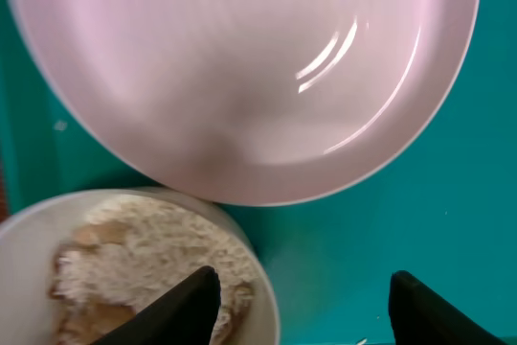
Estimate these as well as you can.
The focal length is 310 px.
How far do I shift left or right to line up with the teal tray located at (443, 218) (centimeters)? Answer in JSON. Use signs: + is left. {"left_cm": -8.1}
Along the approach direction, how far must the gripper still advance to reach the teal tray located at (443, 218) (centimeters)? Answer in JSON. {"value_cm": 8.0}
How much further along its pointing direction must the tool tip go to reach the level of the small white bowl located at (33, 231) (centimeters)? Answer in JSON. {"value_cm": 2.9}
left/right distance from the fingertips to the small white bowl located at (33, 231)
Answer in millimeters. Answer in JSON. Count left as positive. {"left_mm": 108}
